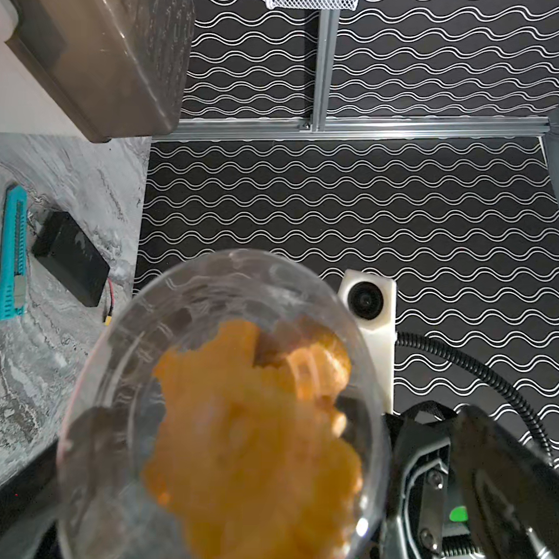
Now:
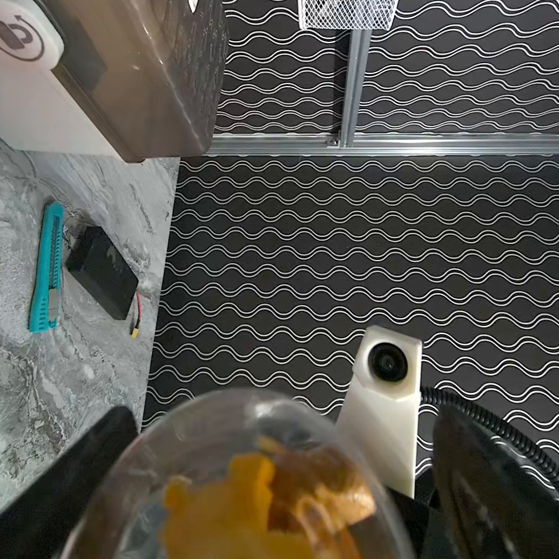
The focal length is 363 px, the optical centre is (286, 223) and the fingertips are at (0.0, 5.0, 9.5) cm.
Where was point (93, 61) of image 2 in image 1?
[51, 36]
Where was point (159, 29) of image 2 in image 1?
[119, 2]
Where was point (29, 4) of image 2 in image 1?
out of view
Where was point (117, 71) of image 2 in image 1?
[78, 48]
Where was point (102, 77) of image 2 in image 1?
[62, 53]
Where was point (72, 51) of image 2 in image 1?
[27, 22]
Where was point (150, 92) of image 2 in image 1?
[113, 69]
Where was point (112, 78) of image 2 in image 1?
[73, 55]
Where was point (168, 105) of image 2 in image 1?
[132, 82]
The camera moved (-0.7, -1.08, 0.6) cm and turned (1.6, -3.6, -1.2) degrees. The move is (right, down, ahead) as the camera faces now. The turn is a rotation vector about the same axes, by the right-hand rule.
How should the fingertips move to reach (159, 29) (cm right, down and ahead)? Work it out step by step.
Match in image 1: (119, 2)
Lens distortion: small, but non-square pixels can throw off triangulation
Depth ≈ 24.7 cm
Right of the camera ≈ -8.6 cm
Down from the camera ≈ -12.3 cm
From the fingertips = (right, down, depth) - fingertips = (-8.6, -12.3, 24.7) - (0.0, 5.0, 9.5) = (-8.6, -17.3, 15.2) cm
Between the fingers? no
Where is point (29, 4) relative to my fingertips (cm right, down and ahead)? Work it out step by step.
Match in image 1: out of view, so can't triangulate
Depth ≈ 21.0 cm
Right of the camera ≈ -14.9 cm
Down from the camera ≈ -11.9 cm
From the fingertips = (right, down, depth) - fingertips = (-14.9, -11.9, 21.0) - (0.0, 5.0, 9.5) = (-14.9, -16.9, 11.5) cm
Between the fingers? no
